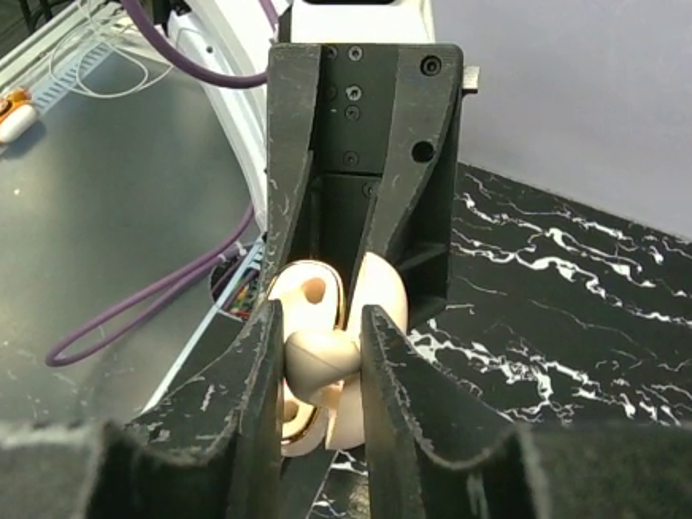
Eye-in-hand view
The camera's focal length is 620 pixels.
depth reading for the spot at pixel (508, 219) (centimetres)	70.6
depth reading for the spot at pixel (97, 175) (centimetres)	71.3
depth reading for the spot at pixel (83, 73) (centimetres)	81.3
